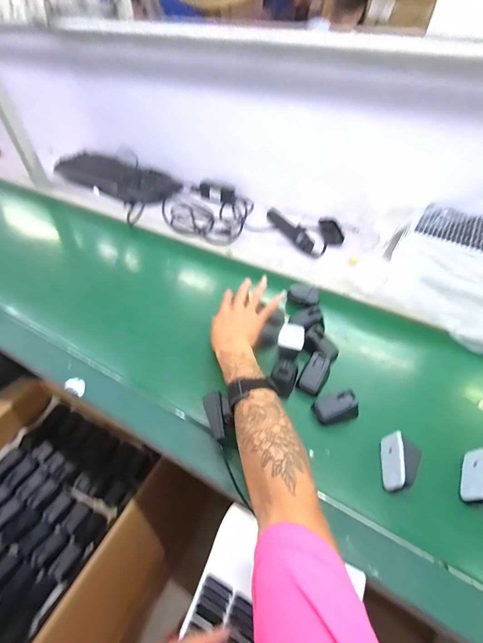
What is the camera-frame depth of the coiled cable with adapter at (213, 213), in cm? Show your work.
Edge pixels: (163, 202), (243, 227)
Physical size across the line of sight ≈ 24.5 cm
Apparent size = √((243 − 163)² + (227 − 202)²) = 84 px
Focal length ≈ 300 px
Distance from the camera = focal length × physical size ÷ apparent size = 300 × 24.5 ÷ 84 = 87.5 cm
